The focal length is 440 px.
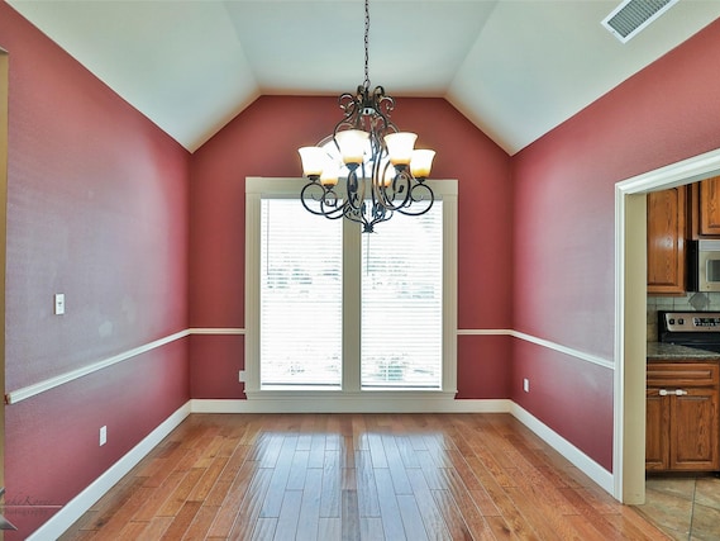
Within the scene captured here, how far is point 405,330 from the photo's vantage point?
14.8 feet

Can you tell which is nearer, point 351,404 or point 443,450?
point 443,450

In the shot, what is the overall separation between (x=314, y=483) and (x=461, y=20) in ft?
11.2

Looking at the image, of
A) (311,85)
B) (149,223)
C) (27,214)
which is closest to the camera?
(27,214)

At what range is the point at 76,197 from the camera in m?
2.55

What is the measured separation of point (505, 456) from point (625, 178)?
2.24 m

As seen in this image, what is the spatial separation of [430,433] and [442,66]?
3.25 meters

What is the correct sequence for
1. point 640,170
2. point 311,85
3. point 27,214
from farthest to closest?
1. point 311,85
2. point 640,170
3. point 27,214

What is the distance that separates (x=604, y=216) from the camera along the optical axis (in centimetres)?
302

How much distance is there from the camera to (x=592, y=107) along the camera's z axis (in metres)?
3.14

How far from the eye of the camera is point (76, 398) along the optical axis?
2.56 meters

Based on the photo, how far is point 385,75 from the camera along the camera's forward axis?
3.99 metres

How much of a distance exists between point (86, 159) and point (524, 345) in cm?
390

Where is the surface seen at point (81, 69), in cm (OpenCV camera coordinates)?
(-164, -118, 260)

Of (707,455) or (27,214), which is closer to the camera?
(27,214)

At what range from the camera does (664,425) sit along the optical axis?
120 inches

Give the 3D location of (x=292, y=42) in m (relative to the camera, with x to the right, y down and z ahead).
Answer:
(-0.52, -1.77, 3.42)

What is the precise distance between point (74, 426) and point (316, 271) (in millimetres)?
2443

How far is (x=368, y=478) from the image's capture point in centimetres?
309

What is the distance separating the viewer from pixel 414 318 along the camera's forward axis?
451 centimetres

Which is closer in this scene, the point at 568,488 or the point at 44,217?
the point at 44,217

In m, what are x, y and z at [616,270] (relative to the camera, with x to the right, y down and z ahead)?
(1.67, 0.00, 2.87)

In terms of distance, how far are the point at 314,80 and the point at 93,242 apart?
243 cm
